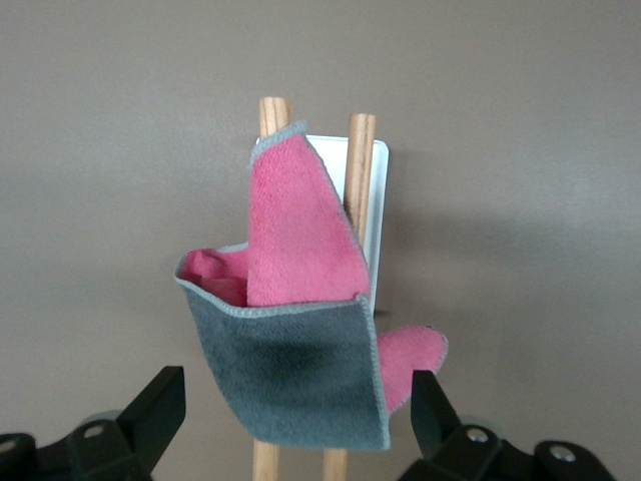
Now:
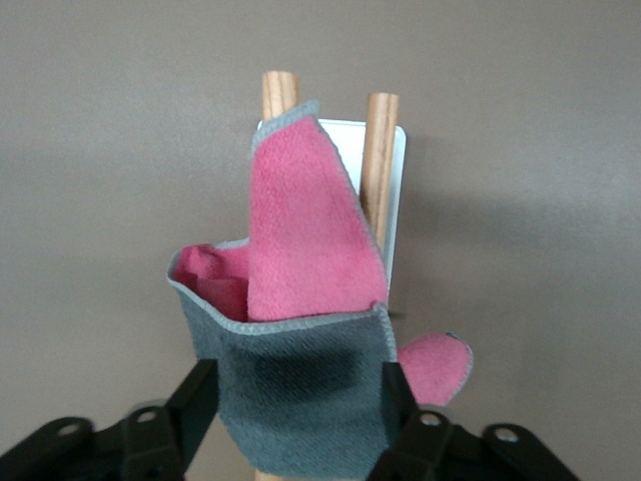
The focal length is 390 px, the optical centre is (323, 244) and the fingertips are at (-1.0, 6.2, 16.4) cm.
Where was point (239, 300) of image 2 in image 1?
[239, 294]
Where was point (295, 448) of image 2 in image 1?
[288, 418]
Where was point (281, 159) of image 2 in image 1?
[275, 169]
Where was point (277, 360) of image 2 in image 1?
[272, 340]
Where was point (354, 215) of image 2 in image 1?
[338, 217]
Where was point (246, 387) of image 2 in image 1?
[246, 364]
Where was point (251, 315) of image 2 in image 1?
[250, 302]
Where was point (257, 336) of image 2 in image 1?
[255, 318]
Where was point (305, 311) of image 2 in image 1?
[296, 298]
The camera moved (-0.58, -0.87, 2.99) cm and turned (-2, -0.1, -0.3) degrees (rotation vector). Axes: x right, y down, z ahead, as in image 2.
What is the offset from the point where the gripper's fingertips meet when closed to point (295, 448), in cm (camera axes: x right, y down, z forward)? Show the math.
Same point in image 1: (288, 418)
Lens distortion: small
Corrected for the turn = (288, 418) rotated by (2, 0.1, 0.3) degrees = (288, 402)
Shift in y = 402 - 448 = -46 px
Pixels from centre = 402 - 244 = 158 px
Depth = (focal length · move down - pixels from centre · move ahead) / shift = (390 · (-0.87) - 158 · 2.99) / (-46) = (-339.3 - 472.42) / (-46) = -811.72 / (-46) = 17.6 cm
Right of the camera = (x - centre x) · depth / focal length = (295 - 323) · 17.6 / 390 = -1.3 cm
Down from the camera = (y - centre y) · depth / focal length = (448 - 244) · 17.6 / 390 = 9.2 cm
Offset = (right, down, depth) - fingertips = (-1.3, 9.2, 17.6) - (-1.0, 6.2, 16.4) = (-0.3, 3.0, 1.2) cm
Would closing now pinch that exact spot? no
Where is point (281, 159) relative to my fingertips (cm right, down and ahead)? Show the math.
Same point in image 1: (275, 169)
Lens distortion: small
Corrected for the turn = (275, 169) rotated by (2, 0.1, 0.3) degrees = (276, 155)
Shift in x = 276 - 281 = -5 px, too small to triangulate
Estimated depth ≈ 16.0 cm
Right of the camera = (x - centre x) · depth / focal length = (281 - 323) · 16.0 / 390 = -1.7 cm
Down from the camera = (y - centre y) · depth / focal length = (159 - 244) · 16.0 / 390 = -3.5 cm
Offset = (right, down, depth) - fingertips = (-1.7, -3.5, 16.0) - (-1.0, 6.2, 16.4) = (-0.7, -9.7, -0.4) cm
Would closing now pinch that exact spot? no
